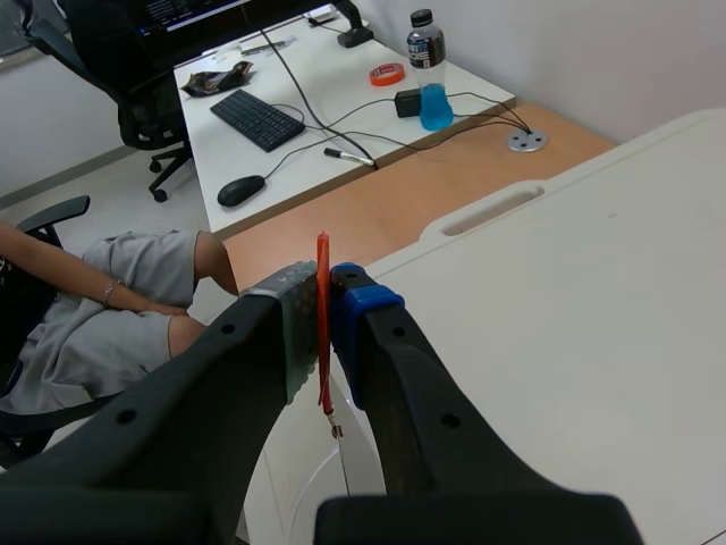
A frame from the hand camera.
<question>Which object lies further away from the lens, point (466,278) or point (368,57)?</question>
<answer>Point (368,57)</answer>
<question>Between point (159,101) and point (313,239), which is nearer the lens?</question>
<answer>Point (313,239)</answer>
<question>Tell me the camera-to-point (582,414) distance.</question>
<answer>Approximately 0.266 m</answer>
